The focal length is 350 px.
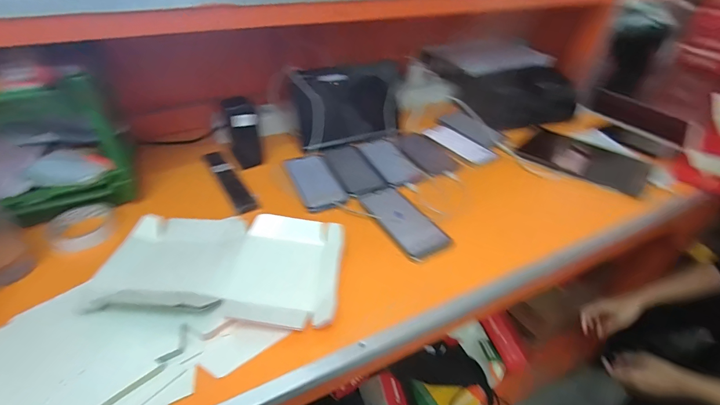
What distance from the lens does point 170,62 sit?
26.44 inches

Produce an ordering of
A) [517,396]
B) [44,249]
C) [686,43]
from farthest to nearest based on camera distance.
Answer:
[686,43] → [517,396] → [44,249]

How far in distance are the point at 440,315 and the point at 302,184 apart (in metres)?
0.34

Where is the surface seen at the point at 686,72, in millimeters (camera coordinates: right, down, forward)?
(1299, -515, 1413)

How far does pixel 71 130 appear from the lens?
0.58 metres

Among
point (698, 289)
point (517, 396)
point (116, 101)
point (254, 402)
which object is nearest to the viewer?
point (254, 402)

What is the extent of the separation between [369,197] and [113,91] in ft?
1.55

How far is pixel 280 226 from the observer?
0.53 m

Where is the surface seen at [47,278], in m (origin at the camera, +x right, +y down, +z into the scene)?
(-0.444, 0.107, 0.502)

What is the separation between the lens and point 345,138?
2.441 feet

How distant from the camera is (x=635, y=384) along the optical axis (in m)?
0.73

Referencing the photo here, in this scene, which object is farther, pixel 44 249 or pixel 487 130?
pixel 487 130

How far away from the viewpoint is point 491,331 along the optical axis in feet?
3.45

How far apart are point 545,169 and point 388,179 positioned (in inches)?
13.38

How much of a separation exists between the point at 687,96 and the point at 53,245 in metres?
2.01

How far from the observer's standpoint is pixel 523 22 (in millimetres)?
1055

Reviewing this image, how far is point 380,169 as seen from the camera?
68.5 cm

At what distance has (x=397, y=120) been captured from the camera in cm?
83.0

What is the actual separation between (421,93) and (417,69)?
65 millimetres

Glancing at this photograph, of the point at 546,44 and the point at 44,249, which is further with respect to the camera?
the point at 546,44

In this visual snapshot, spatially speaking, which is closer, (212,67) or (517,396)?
(212,67)

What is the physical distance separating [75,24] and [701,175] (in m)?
1.06

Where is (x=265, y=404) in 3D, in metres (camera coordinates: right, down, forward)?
(-0.097, 0.207, 0.363)
